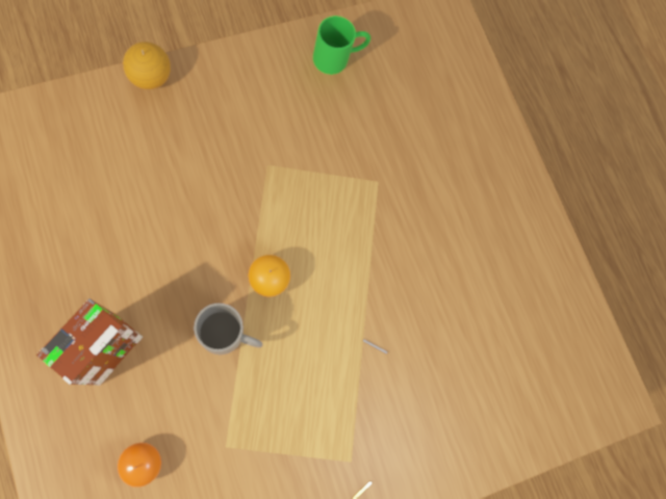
### The box seen at 90,345 vs the mug seen at 336,37: is the first one farther from the camera?
A) Yes
B) No
B

### how far is it the mug seen at 336,37 to the box seen at 90,345
A) 135.3 cm
B) 71.4 cm
B

### How far into the scene is point 319,63, counting from the camera?
A) 51.1 cm
B) 109.8 cm
B

### Which is nearest the camera out of point 358,240 and point 109,335?
A) point 109,335
B) point 358,240
A

### Give the 3D distance separating point 358,240 and point 319,63.
A) 34.4 cm
B) 16.0 cm
A

